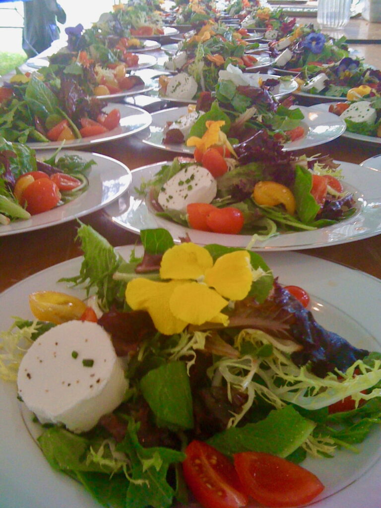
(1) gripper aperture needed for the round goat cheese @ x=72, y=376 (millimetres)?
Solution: Around 52 mm.
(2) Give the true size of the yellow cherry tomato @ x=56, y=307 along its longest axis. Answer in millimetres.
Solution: Around 30 mm.
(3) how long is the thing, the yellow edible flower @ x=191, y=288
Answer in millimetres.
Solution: Around 61 mm.
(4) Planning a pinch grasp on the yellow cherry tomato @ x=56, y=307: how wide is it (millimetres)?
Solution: Around 18 mm.
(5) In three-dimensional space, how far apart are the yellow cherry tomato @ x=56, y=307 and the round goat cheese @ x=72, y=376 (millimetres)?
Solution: Around 53 mm.
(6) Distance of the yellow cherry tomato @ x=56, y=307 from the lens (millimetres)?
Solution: Around 369 mm.
